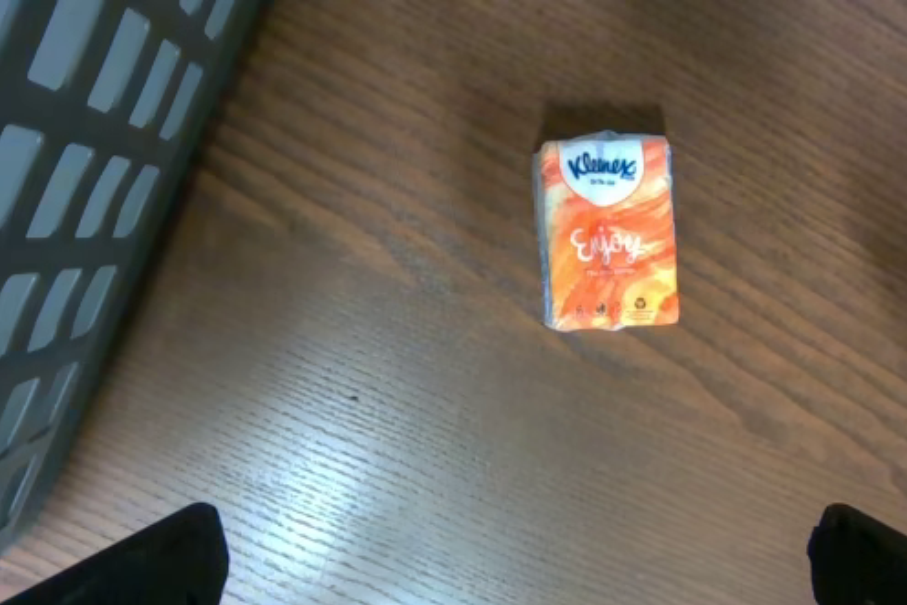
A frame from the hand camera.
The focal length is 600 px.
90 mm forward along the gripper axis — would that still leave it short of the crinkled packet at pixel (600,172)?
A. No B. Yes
B.

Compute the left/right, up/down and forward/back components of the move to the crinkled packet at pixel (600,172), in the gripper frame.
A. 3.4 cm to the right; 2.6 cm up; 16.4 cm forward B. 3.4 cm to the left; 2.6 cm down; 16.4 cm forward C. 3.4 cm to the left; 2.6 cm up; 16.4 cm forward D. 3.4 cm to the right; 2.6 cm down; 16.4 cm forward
A.

